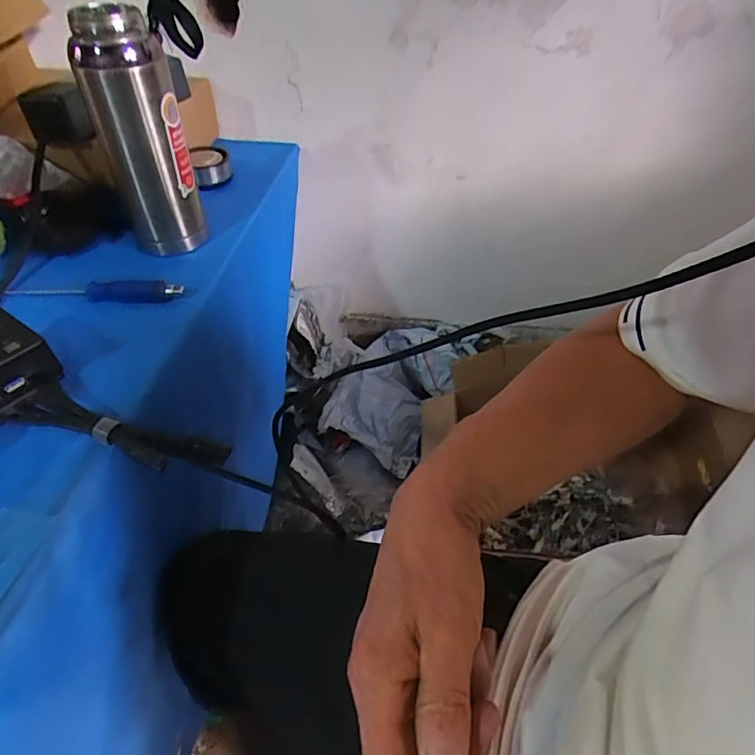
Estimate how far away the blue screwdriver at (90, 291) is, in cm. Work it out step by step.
Opposite edges: (7, 291), (189, 291)
True span parallel to the image plane ≈ 17.7 cm
Span in the image = 189 - 7 = 182 px
Focal length ≈ 520 px
Distance = focal length * true span / span in the image = 520 * 17.7 / 182 = 50.6 cm
